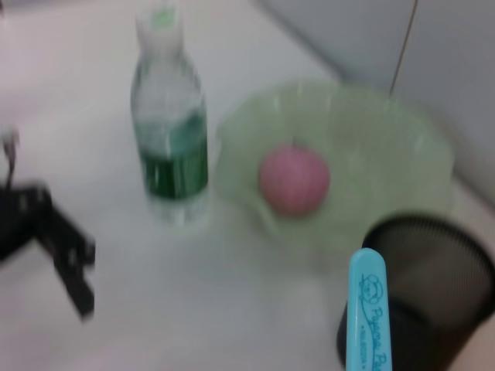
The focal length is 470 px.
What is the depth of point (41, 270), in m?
0.392
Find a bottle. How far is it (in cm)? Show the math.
Pixel: (167, 98)
Edges: (133, 120), (205, 109)
Span in pixels = √((205 − 133)² + (120 − 109)²) = 73 px
Physical span ≈ 5.7 cm
Distance = focal length × physical span ÷ span in pixels = 470 × 5.7 ÷ 73 = 36.7 cm
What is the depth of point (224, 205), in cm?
45.0
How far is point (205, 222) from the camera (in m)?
0.435
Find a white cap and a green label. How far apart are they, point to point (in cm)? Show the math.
White cap: pixel (158, 26), depth ≈ 31.7 cm
Green label: pixel (178, 178), depth ≈ 39.3 cm
Gap in the image plane ≈ 10.1 cm
Depth gap = 39.3 − 31.7 = 7.6 cm
Straight-line distance = √(gap in the image plane² + depth gap²) = √(10.1² + 7.6²) = 12.6 cm
